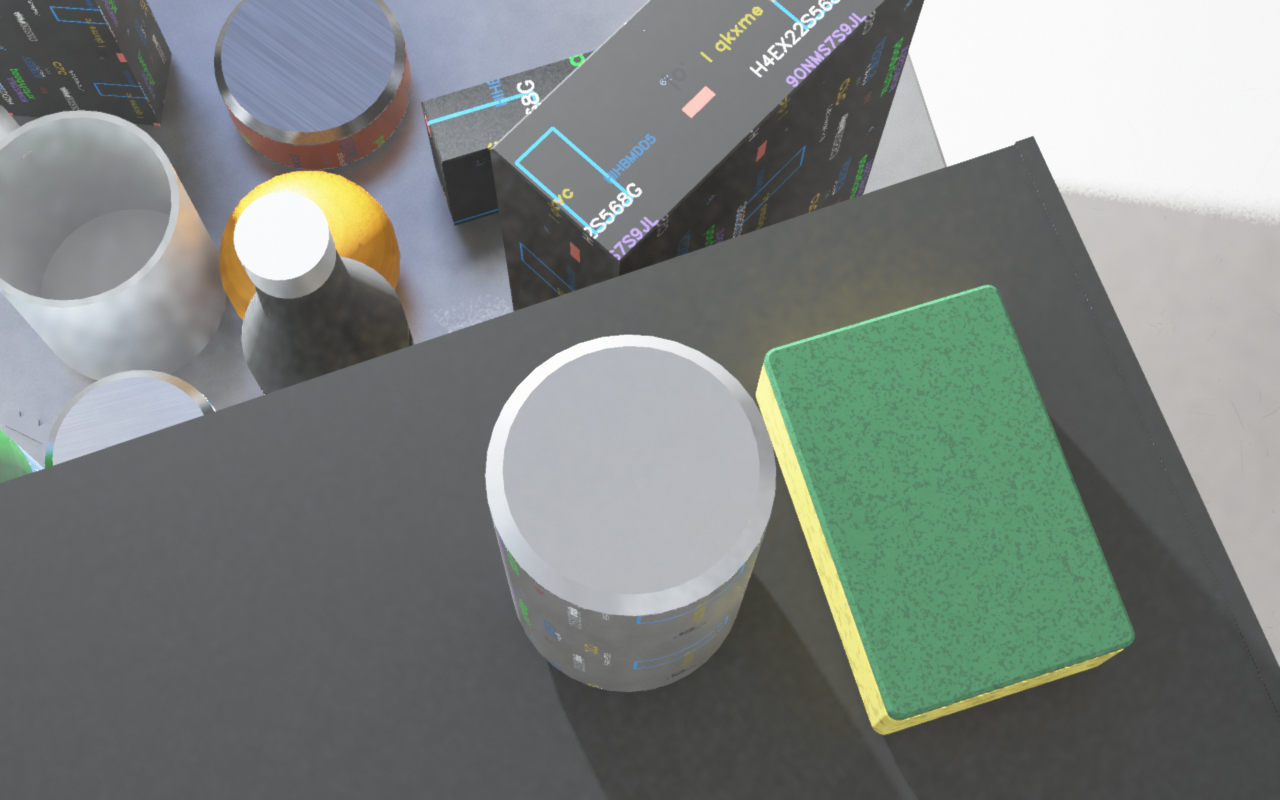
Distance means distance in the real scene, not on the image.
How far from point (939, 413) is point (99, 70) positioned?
0.45m

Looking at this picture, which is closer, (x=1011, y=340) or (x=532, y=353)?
(x=1011, y=340)

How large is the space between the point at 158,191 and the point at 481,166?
0.469 ft

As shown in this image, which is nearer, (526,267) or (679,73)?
(679,73)

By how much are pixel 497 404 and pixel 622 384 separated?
0.431 ft

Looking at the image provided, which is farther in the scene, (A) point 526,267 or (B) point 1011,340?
(A) point 526,267

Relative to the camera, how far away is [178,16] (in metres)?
0.88

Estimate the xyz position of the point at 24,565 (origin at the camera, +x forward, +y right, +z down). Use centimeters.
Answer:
(54.1, -17.6, 4.7)

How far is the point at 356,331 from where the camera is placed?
0.66 metres

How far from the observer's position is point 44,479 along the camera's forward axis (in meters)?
0.55

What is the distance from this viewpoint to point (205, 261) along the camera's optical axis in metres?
0.80

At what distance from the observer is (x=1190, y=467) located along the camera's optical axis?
1684 millimetres

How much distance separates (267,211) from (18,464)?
0.15 metres

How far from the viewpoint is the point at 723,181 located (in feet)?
2.13

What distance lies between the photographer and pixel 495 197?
837mm

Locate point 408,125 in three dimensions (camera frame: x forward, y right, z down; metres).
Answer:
(0.866, -0.106, -0.126)

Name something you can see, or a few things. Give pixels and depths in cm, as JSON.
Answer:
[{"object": "can", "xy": [313, 78], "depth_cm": 83.4}]

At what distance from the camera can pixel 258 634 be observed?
0.54 metres
